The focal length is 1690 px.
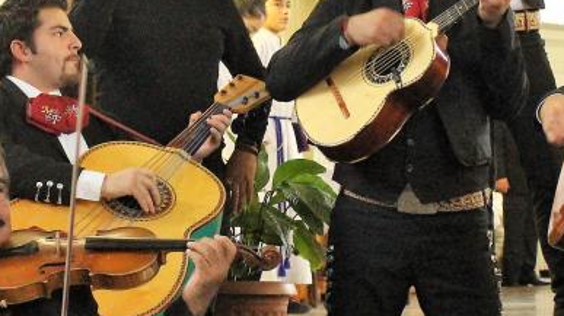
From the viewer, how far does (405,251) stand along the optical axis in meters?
4.34

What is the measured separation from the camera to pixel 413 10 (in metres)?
4.51

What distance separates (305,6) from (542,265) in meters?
2.74

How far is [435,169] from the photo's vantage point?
4361mm

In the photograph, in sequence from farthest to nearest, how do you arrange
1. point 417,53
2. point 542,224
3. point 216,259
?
point 542,224, point 417,53, point 216,259

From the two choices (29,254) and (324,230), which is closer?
(29,254)

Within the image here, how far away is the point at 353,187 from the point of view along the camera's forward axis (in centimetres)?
443

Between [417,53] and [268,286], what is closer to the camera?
[417,53]

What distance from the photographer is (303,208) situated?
5.66 m

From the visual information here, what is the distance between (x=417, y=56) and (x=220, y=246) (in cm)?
125

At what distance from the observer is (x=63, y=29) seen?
4.38 metres

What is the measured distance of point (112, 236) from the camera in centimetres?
347

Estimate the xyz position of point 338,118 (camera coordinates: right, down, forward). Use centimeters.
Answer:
(15, -10, 433)

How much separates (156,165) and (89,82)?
1.77 ft

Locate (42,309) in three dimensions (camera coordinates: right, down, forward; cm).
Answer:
(-48, 30, 339)

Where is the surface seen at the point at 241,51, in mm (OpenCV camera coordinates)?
(-120, -314, 4975)

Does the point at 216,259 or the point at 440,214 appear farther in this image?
the point at 440,214

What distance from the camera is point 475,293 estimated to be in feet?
14.3

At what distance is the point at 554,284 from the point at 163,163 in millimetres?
1944

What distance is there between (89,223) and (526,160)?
1.91m

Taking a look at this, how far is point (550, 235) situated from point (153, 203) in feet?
3.22

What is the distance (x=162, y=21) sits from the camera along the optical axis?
15.8 ft

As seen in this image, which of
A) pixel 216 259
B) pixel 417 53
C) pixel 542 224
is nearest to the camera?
pixel 216 259
